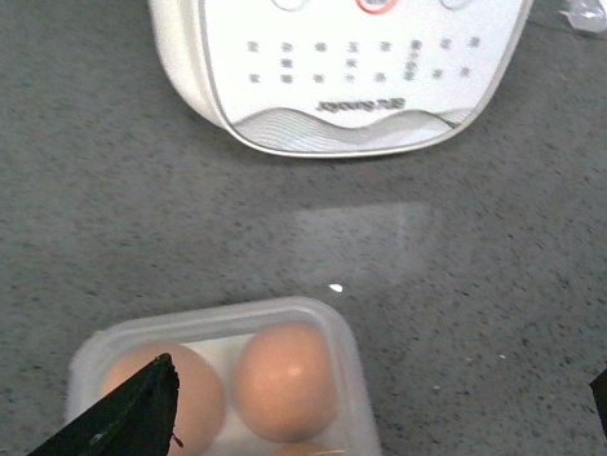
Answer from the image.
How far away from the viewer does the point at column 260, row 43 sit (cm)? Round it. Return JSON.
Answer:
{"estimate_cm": 24}
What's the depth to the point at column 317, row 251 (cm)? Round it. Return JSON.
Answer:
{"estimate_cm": 28}
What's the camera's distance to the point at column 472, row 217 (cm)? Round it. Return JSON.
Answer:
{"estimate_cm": 30}
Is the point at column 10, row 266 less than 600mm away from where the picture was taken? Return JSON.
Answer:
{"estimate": true}
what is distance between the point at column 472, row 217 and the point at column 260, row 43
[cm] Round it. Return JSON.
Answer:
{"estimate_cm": 15}
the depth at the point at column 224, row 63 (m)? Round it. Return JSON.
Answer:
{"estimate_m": 0.24}
